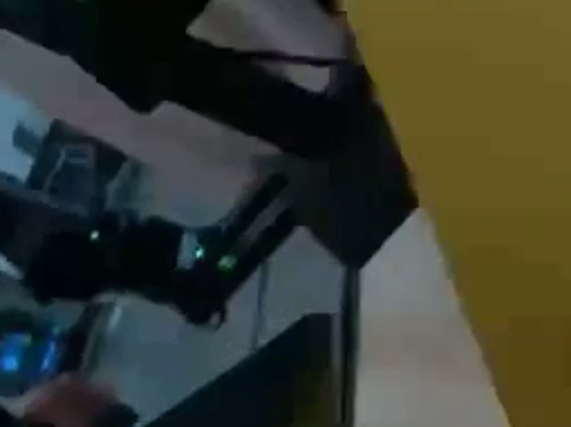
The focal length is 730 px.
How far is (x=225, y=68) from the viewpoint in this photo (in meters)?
0.445

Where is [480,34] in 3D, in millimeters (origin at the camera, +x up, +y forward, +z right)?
(24, 96, 26)

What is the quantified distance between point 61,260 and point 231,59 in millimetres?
252

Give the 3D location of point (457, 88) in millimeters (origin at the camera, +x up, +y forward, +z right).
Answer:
(17, 97, 24)

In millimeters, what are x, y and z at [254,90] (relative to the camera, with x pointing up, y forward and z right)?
(75, 452, -17)

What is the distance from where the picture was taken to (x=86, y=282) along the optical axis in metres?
0.620

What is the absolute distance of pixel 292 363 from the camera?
8.6 cm

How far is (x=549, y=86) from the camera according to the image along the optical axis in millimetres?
100

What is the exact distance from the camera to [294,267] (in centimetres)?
52.4

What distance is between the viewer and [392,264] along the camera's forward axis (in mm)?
385

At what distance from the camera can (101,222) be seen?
628 mm

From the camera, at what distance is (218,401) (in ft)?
0.251

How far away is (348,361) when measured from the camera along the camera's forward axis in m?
0.400

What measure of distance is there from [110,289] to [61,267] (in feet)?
0.151
